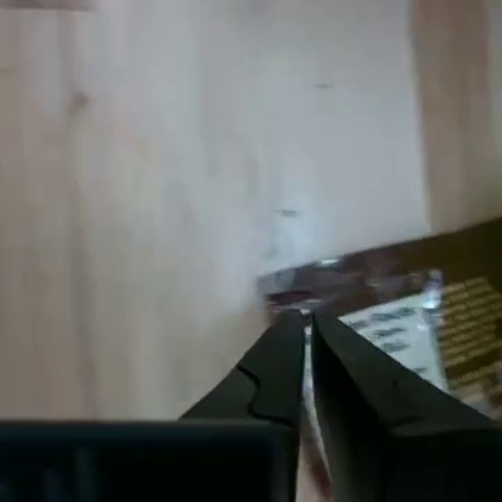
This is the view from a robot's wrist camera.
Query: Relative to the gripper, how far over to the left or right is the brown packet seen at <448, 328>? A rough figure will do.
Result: It's 0.04 metres right.
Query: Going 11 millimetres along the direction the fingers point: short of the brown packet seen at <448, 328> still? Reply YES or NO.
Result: YES
